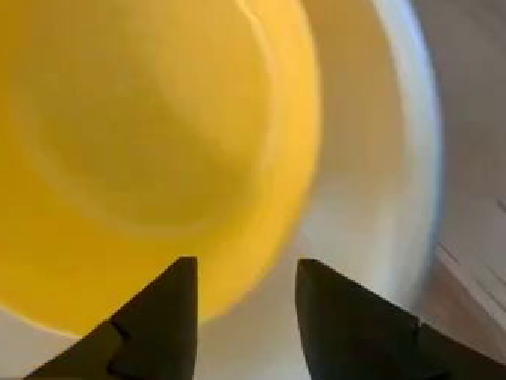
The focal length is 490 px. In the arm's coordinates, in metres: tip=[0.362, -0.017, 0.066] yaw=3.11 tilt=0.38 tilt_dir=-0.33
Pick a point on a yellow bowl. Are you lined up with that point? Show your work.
Yellow bowl: at (93, 65)
Where the gripper would land: (283, 247)
Error right in the image ~ -0.066 m
Error up in the image ~ 0.051 m
Image right, in the arm's axes = (cos(yaw), sin(yaw)) = (cos(3.11), sin(3.11)) = (-1.000, 0.032)
Image up, in the arm's axes = (-sin(yaw), cos(yaw)) = (-0.032, -1.000)
Move = error right * image right + error up * image up = -0.066 * (-1.000, 0.032) + 0.051 * (-0.032, -1.000) = (0.064, -0.053) m
Target = tip + move = (0.362, -0.017) + (0.064, -0.053) = (0.426, -0.070) m
Length of the move = sqrt(0.064**2 + (-0.053)**2) = 0.083 m
Lined up (within 0.02 m)? 0.083 >= 0.02, so no
